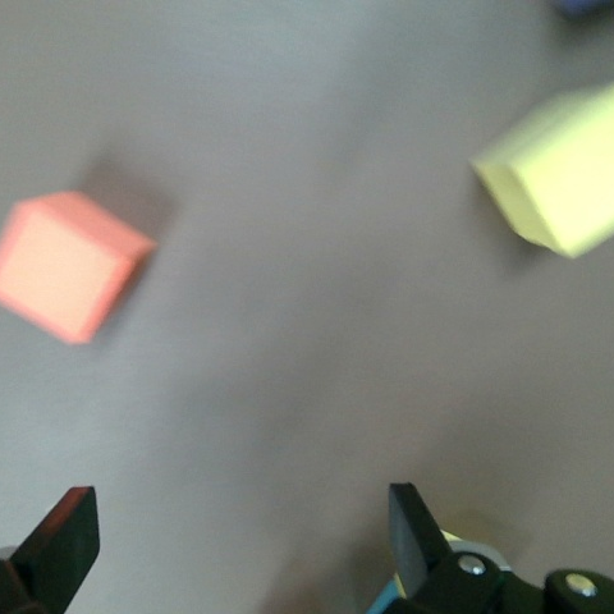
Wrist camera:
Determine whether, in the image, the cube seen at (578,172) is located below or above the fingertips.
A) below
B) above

B)

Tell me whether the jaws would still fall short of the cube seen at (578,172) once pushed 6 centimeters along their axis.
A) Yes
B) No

A)

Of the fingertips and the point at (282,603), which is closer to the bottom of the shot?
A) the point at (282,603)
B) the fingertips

A)

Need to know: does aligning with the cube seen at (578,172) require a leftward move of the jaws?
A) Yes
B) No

B)

